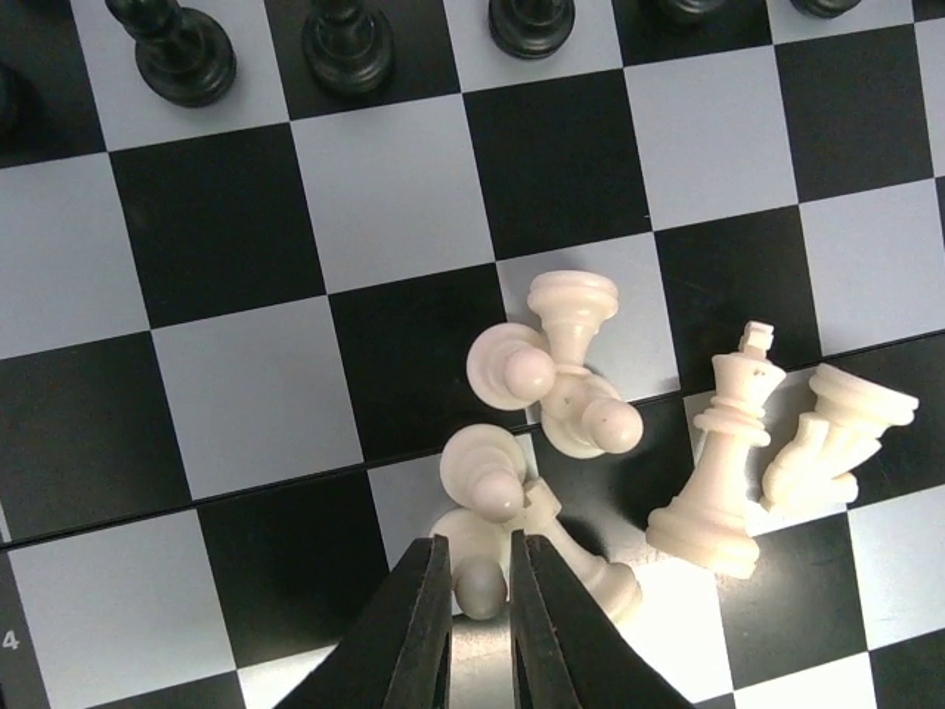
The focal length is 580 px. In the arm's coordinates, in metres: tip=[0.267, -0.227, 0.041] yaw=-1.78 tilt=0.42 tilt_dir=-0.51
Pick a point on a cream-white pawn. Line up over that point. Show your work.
Cream-white pawn: at (480, 545)
Going straight down, the gripper lands at: (482, 570)
Error right in the image ≈ 0.001 m
Error up in the image ≈ 0.001 m
Image right, in the arm's axes = (cos(yaw), sin(yaw)) = (cos(-1.78), sin(-1.78)) = (-0.208, -0.978)
Image up, in the arm's axes = (-sin(yaw), cos(yaw)) = (0.978, -0.208)
Move = error right × image right + error up × image up = 0.001 × (-0.208, -0.978) + 0.001 × (0.978, -0.208) = (0.001, -0.001) m
Target = tip + move = (0.267, -0.227) + (0.001, -0.001) = (0.268, -0.228) m
Distance to move = √(0.001² + (-0.001)²) = 0.001 m
Lined up already (within 0.02 m)? 0.001 < 0.02, so yes
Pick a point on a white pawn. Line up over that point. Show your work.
White pawn: at (483, 466)
Going straight down, the gripper lands at: (482, 570)
Error right in the image ≈ 0.001 m
Error up in the image ≈ 0.016 m
Image right, in the arm's axes = (cos(yaw), sin(yaw)) = (cos(-1.78), sin(-1.78)) = (-0.208, -0.978)
Image up, in the arm's axes = (-sin(yaw), cos(yaw)) = (0.978, -0.208)
Move = error right × image right + error up × image up = 0.001 × (-0.208, -0.978) + 0.016 × (0.978, -0.208) = (0.015, -0.004) m
Target = tip + move = (0.267, -0.227) + (0.015, -0.004) = (0.282, -0.231) m
Distance to move = √(0.015² + (-0.004)²) = 0.016 m
Lined up already (within 0.02 m)? 0.016 < 0.02, so yes
